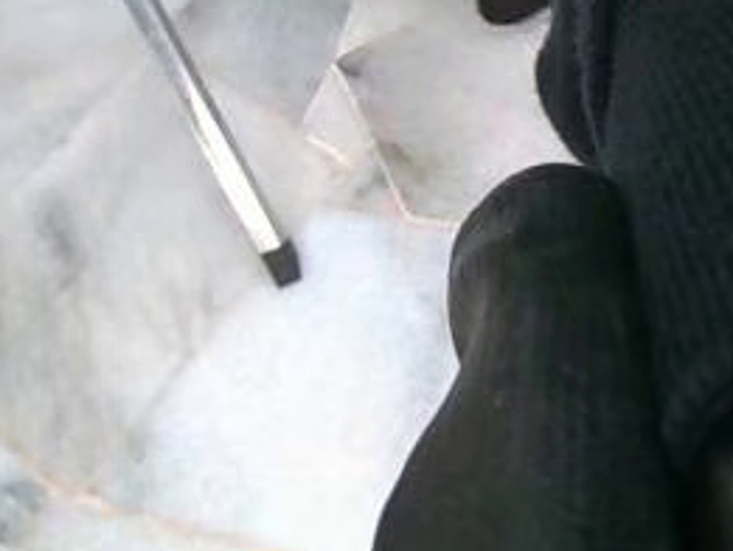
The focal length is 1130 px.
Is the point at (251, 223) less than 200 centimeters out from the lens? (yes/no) Yes.
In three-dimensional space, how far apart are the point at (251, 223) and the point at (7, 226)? About 29.2 centimeters.
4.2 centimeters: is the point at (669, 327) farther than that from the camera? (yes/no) Yes.
